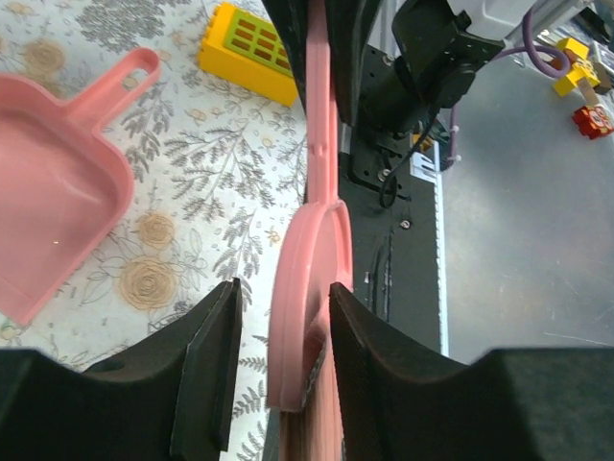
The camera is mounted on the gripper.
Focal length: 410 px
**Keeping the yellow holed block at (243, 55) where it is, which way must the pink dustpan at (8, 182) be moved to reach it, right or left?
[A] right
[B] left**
A

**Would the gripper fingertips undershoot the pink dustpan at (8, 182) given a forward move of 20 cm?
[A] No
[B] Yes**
A

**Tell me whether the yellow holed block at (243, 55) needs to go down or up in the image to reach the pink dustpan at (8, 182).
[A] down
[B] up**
A

